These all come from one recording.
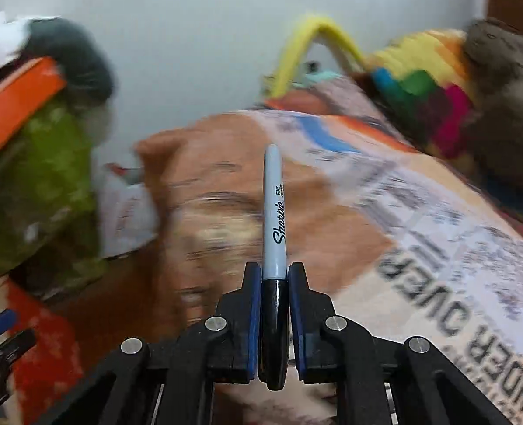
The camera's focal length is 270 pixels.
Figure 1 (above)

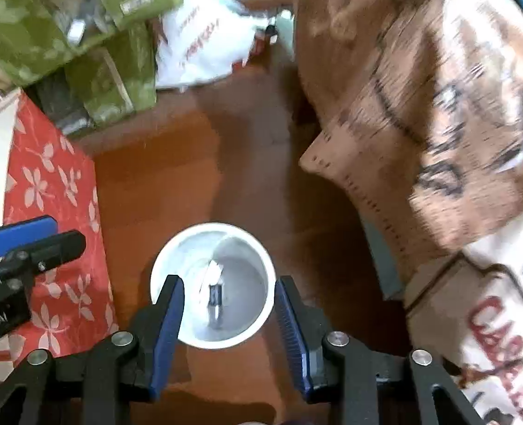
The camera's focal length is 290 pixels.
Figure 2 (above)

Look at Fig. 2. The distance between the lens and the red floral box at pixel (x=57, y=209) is 17.3 inches.
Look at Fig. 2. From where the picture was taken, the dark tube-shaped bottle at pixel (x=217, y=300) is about 21.8 inches away.
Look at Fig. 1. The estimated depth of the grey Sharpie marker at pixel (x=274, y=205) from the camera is 5.8 inches.
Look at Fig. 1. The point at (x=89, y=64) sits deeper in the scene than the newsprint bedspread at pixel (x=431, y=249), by 11.1 inches.
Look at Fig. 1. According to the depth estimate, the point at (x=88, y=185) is 23.3 inches from the camera.
